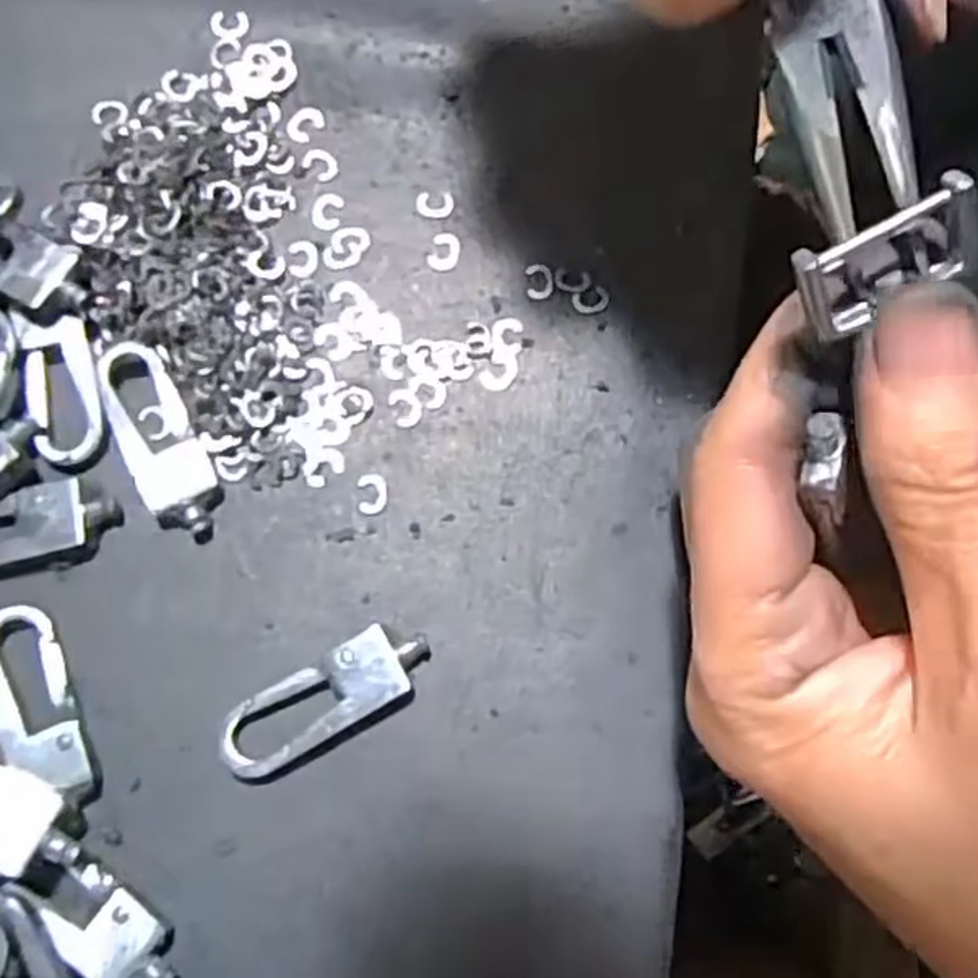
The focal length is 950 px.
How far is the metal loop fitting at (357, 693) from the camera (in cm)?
18.7
